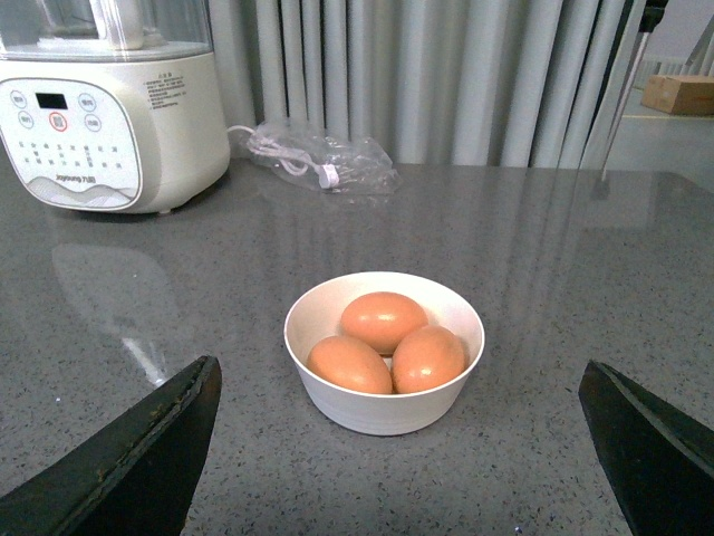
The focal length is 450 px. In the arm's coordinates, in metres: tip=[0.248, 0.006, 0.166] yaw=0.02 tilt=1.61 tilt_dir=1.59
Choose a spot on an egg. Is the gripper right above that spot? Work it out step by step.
Egg: pixel (430, 357)
Going straight down, the gripper lands: below the picture
Offset right in the picture ≈ 0.030 m
Offset up in the picture ≈ 0.118 m
Picture right, in the arm's axes = (cos(yaw), sin(yaw)) = (cos(0.02), sin(0.02)) = (1.000, 0.020)
Picture up, in the arm's axes = (-sin(yaw), cos(yaw)) = (-0.020, 1.000)
Move = offset right * picture right + offset up * picture up = 0.030 * (1.000, 0.020) + 0.118 * (-0.020, 1.000) = (0.028, 0.119) m
Goal = tip + move = (0.248, 0.006) + (0.028, 0.119) = (0.276, 0.125) m
Distance to move = sqrt(0.028^2 + 0.119^2) = 0.122 m
Lined up (within 0.02 m)? 0.122 >= 0.02, so no
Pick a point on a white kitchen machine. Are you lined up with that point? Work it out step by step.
White kitchen machine: pixel (113, 123)
Going straight down, the gripper lands: below the picture
Offset right in the picture ≈ -0.245 m
Offset up in the picture ≈ 0.367 m
Picture right, in the arm's axes = (cos(yaw), sin(yaw)) = (cos(0.02), sin(0.02)) = (1.000, 0.020)
Picture up, in the arm's axes = (-sin(yaw), cos(yaw)) = (-0.020, 1.000)
Move = offset right * picture right + offset up * picture up = -0.245 * (1.000, 0.020) + 0.367 * (-0.020, 1.000) = (-0.252, 0.362) m
Goal = tip + move = (0.248, 0.006) + (-0.252, 0.362) = (-0.004, 0.368) m
Distance to move = sqrt((-0.252)^2 + 0.362^2) = 0.441 m
Lined up (within 0.02 m)? 0.441 >= 0.02, so no
